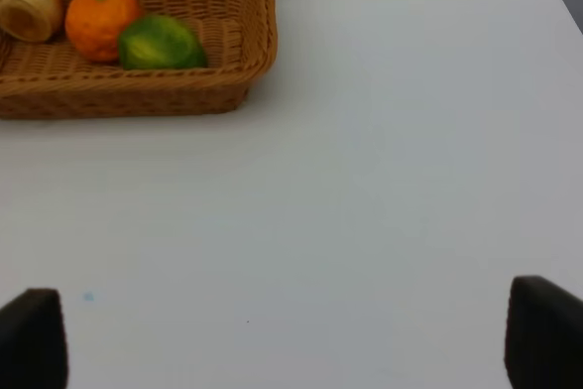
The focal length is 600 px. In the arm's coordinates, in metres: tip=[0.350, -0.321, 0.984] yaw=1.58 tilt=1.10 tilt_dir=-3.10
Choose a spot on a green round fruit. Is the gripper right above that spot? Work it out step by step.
Green round fruit: pixel (159, 41)
Where the gripper would land: below the picture
Gap right in the picture ~ -0.103 m
Gap up in the picture ~ 0.352 m
Picture right, in the arm's axes = (cos(yaw), sin(yaw)) = (cos(1.58), sin(1.58)) = (-0.009, 1.000)
Picture up, in the arm's axes = (-sin(yaw), cos(yaw)) = (-1.000, -0.009)
Move = gap right * picture right + gap up * picture up = -0.103 * (-0.009, 1.000) + 0.352 * (-1.000, -0.009) = (-0.351, -0.106) m
Target = tip + move = (0.350, -0.321) + (-0.351, -0.106) = (-0.001, -0.427) m
Distance to move = sqrt((-0.351)**2 + (-0.106)**2) = 0.367 m
Lined up (within 0.02 m)? 0.367 >= 0.02, so no
